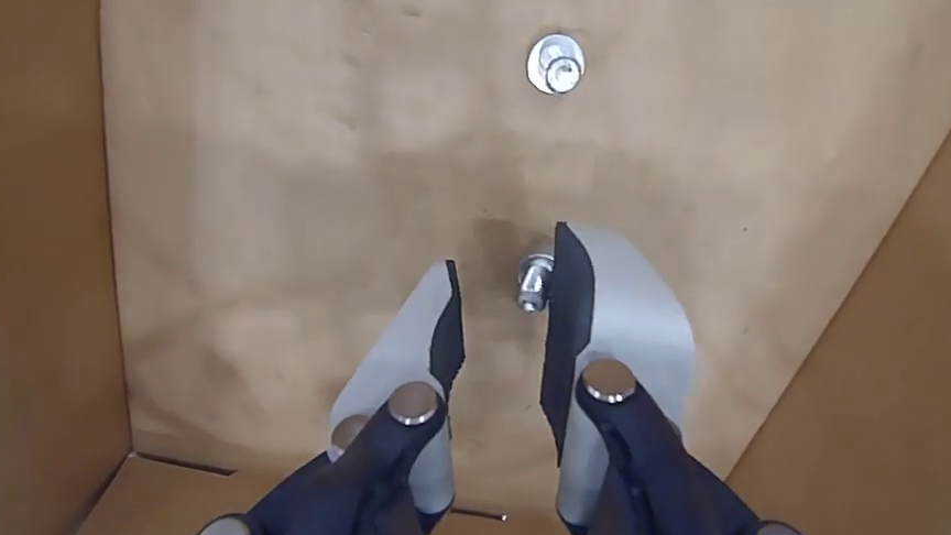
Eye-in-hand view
Would you mind estimating how wide the washered bolt at column 556, row 62 is in centimetres? Answer in JSON. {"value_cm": 1.4}
Report the point-to-point distance between the washered bolt at column 556, row 62 and the small bolt at column 535, row 280. Give it in centimetres. Answer in JSON. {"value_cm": 5.6}
